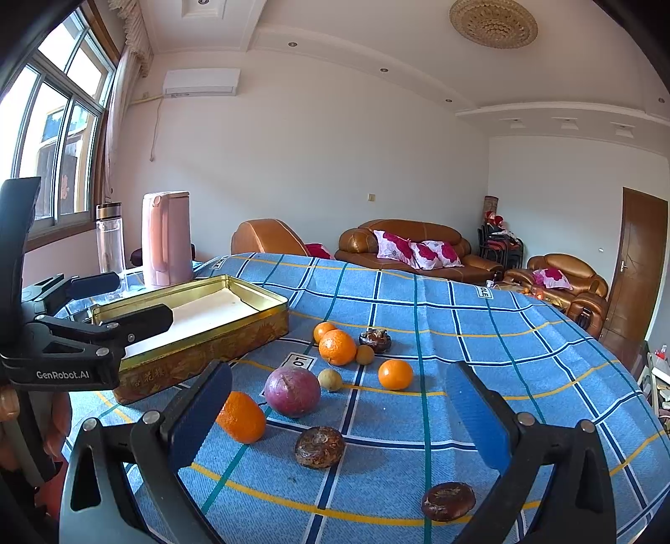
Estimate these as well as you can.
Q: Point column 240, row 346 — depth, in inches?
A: approximately 12.4 in
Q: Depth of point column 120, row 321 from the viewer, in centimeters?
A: approximately 10.5 cm
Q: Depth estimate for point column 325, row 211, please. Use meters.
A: approximately 2.804 m
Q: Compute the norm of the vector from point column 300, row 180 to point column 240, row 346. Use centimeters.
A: approximately 258.2 cm
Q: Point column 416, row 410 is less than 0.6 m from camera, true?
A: yes
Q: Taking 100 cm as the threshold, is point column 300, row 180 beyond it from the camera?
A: yes
